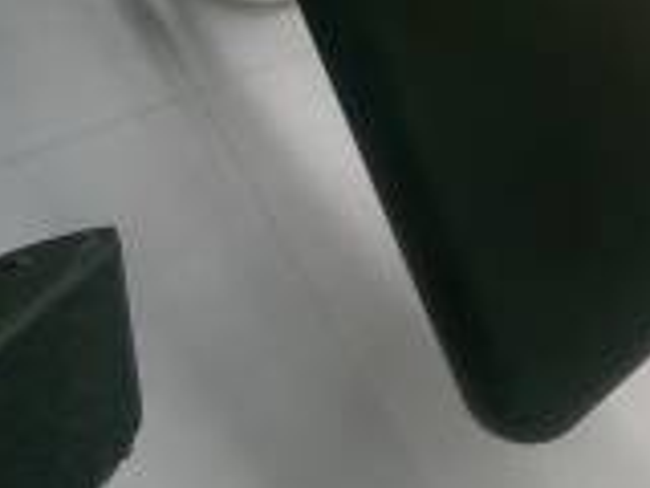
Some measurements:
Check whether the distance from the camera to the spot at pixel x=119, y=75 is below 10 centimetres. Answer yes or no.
no
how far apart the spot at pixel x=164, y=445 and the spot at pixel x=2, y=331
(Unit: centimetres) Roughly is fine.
16 centimetres
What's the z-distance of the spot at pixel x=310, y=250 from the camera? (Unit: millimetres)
256 millimetres
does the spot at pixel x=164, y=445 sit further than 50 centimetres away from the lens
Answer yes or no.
no
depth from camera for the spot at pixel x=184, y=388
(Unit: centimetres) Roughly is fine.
24 centimetres
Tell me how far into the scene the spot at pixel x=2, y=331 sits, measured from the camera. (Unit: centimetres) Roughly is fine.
7 centimetres
